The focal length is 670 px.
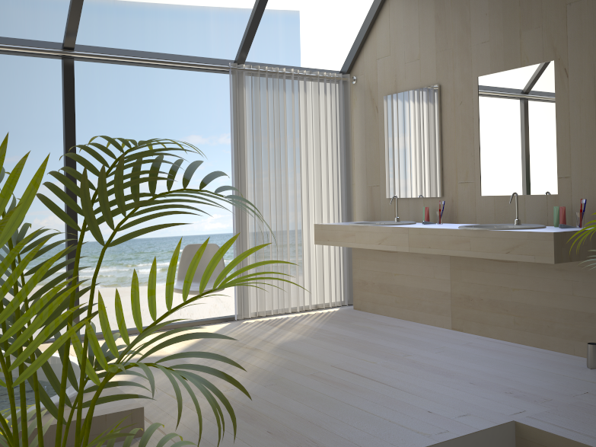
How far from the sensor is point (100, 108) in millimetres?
14930

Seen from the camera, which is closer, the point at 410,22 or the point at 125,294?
the point at 410,22

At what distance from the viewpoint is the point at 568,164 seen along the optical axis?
13.8ft

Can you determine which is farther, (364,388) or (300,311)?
(300,311)

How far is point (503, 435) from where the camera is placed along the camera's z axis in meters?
2.94

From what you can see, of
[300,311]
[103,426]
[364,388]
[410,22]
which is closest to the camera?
[103,426]

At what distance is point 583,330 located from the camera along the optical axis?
13.3ft

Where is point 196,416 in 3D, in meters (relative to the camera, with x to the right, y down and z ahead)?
(-0.47, 0.89, 3.18)

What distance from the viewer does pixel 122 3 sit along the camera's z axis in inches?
592

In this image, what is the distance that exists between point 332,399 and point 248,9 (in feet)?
45.6

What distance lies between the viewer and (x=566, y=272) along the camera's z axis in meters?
4.13

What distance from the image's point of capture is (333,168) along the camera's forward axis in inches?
236

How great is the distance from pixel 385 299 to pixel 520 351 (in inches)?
60.2

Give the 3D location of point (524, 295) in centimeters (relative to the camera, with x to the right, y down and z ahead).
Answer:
(148, 47, 441)

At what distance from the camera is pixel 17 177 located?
1105 mm

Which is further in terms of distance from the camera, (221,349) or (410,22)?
(410,22)

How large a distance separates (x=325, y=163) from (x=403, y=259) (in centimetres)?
113

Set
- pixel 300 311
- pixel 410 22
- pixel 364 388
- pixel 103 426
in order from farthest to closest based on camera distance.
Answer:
pixel 300 311 > pixel 410 22 > pixel 364 388 > pixel 103 426

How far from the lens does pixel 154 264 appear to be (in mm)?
1246

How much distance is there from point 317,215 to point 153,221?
10107 millimetres

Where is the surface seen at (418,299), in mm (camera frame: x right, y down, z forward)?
(940, 593, 5279)

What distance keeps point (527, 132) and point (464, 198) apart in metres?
0.72

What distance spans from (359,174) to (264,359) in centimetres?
235
